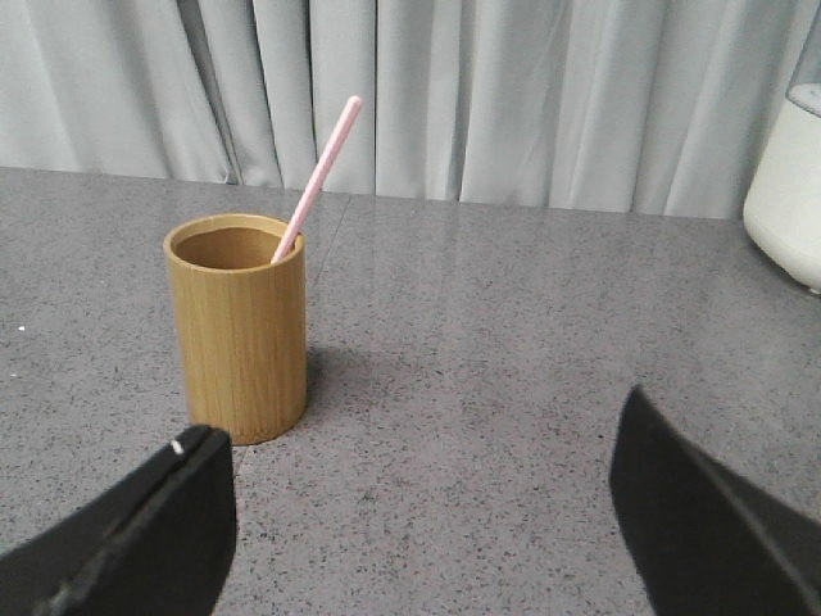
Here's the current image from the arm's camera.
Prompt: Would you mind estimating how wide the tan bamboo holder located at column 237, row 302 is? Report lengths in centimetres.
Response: 7.7 centimetres

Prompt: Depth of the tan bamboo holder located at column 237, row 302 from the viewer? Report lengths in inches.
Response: 14.3 inches

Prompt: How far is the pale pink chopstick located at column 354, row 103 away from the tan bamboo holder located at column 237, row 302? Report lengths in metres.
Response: 0.138 metres

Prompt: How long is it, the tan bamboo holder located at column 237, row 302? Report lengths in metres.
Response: 0.150 metres

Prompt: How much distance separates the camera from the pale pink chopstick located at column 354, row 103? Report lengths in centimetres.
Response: 38.4 centimetres

